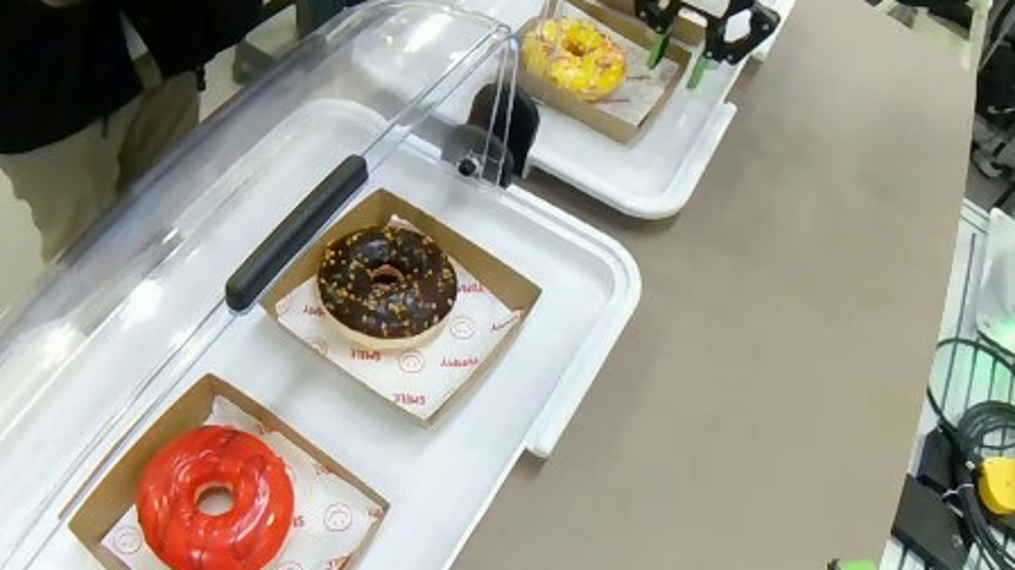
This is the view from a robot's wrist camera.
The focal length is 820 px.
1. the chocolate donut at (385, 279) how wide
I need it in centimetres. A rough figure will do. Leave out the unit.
9
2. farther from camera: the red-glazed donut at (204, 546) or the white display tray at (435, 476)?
white display tray
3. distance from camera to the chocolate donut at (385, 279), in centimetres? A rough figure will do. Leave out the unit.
53
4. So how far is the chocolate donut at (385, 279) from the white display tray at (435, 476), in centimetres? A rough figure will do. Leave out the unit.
13
